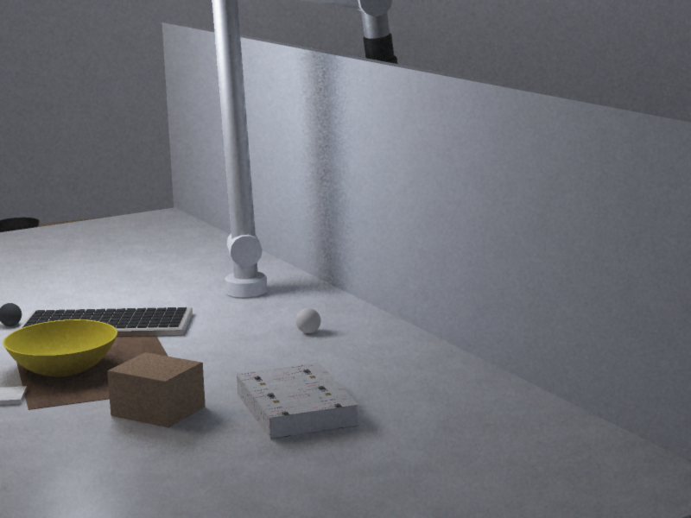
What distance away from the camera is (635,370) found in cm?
190.7

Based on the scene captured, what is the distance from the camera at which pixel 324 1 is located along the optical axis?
2507 millimetres

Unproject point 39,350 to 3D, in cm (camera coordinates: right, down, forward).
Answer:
(-52.0, 15.6, 230.8)

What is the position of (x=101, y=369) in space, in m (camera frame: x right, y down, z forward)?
(-0.405, 0.184, 2.255)

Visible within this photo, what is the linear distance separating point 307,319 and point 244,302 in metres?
0.253

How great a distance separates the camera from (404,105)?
2.352 m

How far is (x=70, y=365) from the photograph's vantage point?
7.187 feet

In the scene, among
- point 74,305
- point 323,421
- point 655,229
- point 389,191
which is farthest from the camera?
point 74,305

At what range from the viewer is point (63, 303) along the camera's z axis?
2635 millimetres

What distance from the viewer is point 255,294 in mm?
2631

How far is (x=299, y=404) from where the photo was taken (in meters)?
1.988

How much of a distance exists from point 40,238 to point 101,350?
997mm

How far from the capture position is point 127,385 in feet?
6.642

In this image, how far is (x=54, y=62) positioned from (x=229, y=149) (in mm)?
2643

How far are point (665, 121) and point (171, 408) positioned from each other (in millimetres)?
818

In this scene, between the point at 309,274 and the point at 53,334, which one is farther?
the point at 309,274

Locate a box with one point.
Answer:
(156, 389)

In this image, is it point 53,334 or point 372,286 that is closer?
point 53,334
